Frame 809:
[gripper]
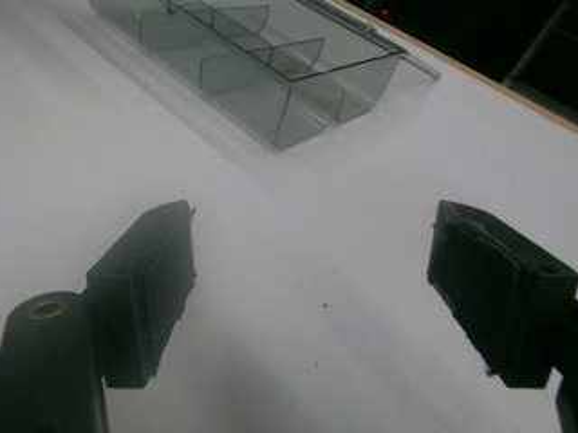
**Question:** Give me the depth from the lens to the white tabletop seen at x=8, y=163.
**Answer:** The camera is 16 cm from the white tabletop seen at x=8, y=163.

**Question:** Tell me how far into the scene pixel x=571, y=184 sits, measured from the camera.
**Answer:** The depth is 29 cm.

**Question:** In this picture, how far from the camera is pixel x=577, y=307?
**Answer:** Maybe 7 cm.

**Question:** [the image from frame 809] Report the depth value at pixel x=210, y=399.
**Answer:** 12 cm from the camera.

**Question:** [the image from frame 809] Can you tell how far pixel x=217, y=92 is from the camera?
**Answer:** It's 23 cm away.

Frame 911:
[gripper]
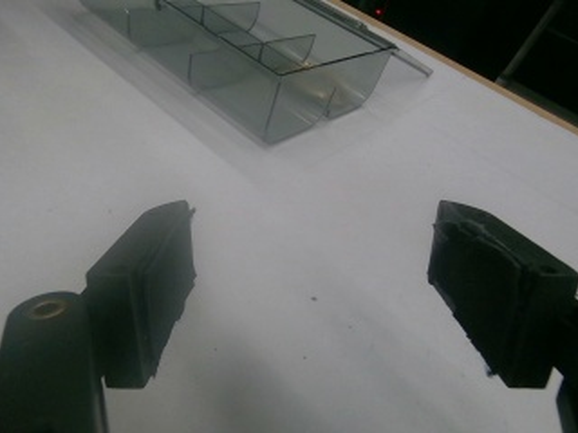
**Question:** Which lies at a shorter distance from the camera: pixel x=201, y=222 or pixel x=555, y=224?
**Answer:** Pixel x=201, y=222 is nearer.

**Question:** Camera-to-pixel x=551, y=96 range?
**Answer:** 144 cm or so.

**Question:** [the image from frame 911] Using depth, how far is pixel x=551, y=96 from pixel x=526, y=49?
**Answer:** About 19 cm apart.

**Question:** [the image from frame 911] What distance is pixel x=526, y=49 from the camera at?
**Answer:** Looks like 141 cm.

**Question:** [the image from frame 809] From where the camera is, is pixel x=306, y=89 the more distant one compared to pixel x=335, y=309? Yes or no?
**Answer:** Yes.

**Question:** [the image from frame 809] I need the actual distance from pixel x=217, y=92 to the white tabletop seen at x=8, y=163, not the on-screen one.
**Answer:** It's about 11 cm.

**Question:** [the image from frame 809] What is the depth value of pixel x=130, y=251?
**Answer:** The camera is 7 cm from pixel x=130, y=251.

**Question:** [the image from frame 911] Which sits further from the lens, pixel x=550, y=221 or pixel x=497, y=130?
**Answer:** Probably pixel x=497, y=130.

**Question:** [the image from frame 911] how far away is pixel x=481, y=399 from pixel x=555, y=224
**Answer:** 15 cm or so.

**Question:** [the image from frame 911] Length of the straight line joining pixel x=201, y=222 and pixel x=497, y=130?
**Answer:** My estimate is 27 cm.

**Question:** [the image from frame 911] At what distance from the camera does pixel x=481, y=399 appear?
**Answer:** I'd estimate 14 cm.

